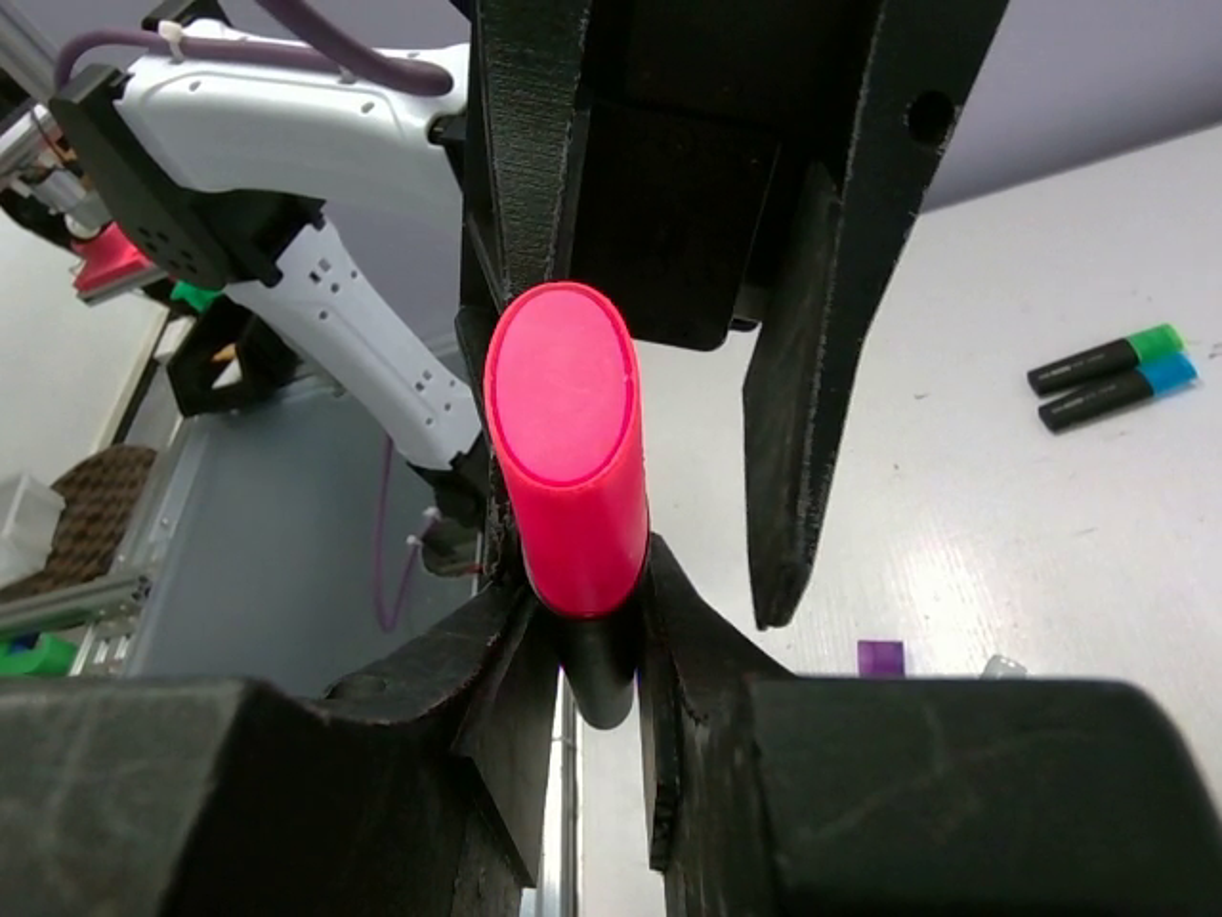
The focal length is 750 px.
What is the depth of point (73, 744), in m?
0.032
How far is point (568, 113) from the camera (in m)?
0.113
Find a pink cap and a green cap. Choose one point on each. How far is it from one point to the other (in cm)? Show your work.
Pink cap: pixel (562, 381), depth ~ 8.2 cm
Green cap: pixel (1156, 342), depth ~ 56.1 cm
Offset across the image ~ 41.5 cm
Depth offset = 56.1 - 8.2 = 47.9 cm
Total distance = sqrt(offset across the image**2 + depth offset**2) = sqrt(41.5**2 + 47.9**2) = 63.4 cm
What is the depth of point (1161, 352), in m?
0.556
